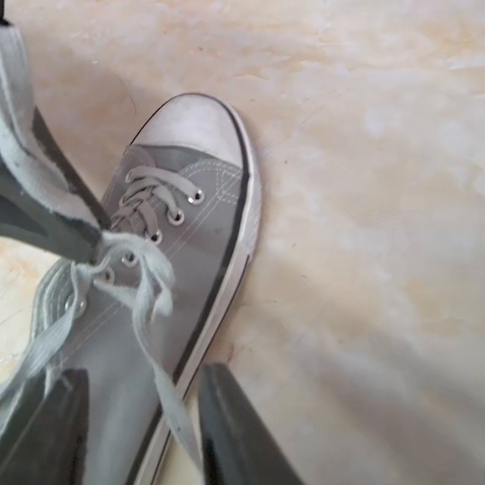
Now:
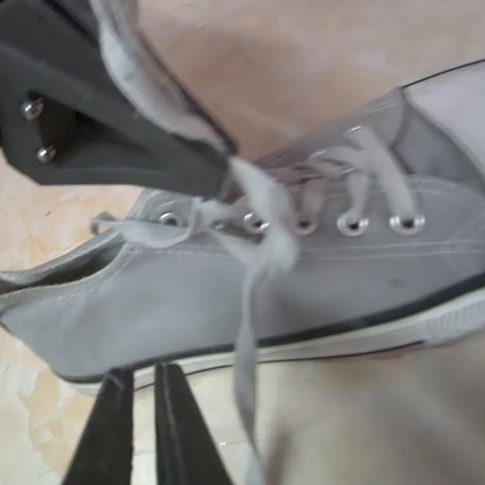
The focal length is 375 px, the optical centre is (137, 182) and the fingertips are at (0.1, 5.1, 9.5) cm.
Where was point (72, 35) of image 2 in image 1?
out of view
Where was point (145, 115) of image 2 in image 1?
[31, 194]
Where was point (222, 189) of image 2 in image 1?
[95, 256]
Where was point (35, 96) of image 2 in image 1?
out of view
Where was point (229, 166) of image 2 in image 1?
[102, 238]
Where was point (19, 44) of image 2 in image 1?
out of view
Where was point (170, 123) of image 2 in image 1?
[53, 203]
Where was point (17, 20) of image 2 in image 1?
out of view
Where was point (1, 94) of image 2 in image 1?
out of view
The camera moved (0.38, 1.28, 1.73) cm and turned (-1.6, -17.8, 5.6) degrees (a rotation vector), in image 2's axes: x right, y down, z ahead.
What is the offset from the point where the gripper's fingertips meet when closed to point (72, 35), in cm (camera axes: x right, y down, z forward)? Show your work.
Same point in image 1: out of view, so can't triangulate
Estimated depth ~ 10.9 cm
Right of the camera ~ -1.9 cm
Down from the camera ~ -4.0 cm
Offset = (right, down, depth) - fingertips = (-1.9, -4.0, 10.9) - (0.1, 5.1, 9.5) = (-2.0, -9.1, 1.4) cm
Between the fingers? no
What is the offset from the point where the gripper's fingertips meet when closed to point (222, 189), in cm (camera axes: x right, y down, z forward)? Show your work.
Same point in image 1: (95, 256)
Lens distortion: small, but non-square pixels can throw off triangulation
Estimated depth ~ 11.7 cm
Right of the camera = (x - centre x) * depth / focal length = (222 - 137) * 11.7 / 375 = 2.7 cm
Down from the camera = (y - centre y) * depth / focal length = (189 - 182) * 11.7 / 375 = 0.2 cm
Offset = (right, down, depth) - fingertips = (2.7, 0.2, 11.7) - (0.1, 5.1, 9.5) = (2.6, -4.9, 2.2) cm
Between the fingers? no
